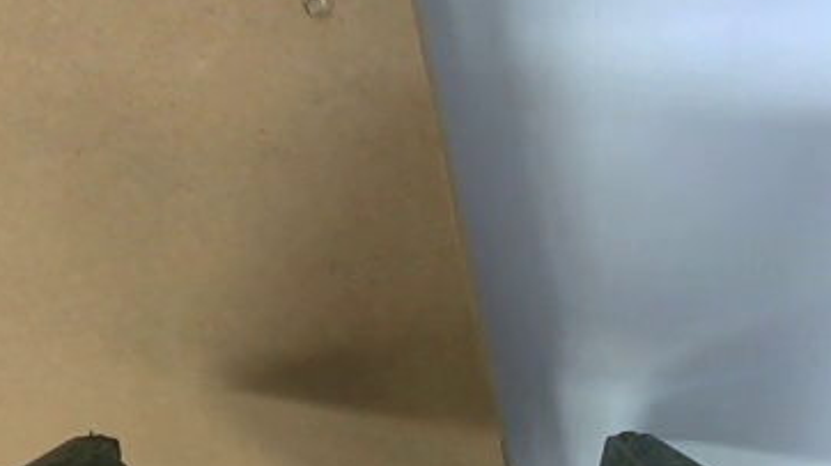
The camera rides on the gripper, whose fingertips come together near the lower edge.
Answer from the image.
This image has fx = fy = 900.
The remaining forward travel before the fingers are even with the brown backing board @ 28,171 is 51mm.
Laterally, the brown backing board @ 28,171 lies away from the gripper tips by 63mm left.
